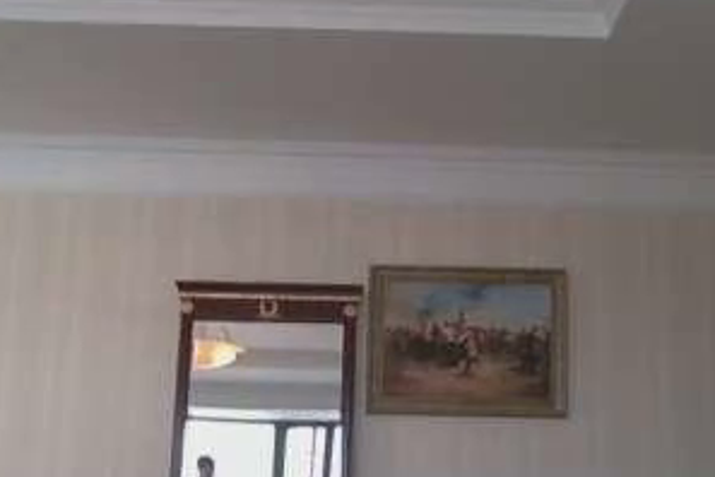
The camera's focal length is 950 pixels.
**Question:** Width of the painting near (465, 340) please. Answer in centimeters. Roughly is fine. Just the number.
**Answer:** 82

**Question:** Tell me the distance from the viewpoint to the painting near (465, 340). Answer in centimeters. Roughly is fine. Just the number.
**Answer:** 388

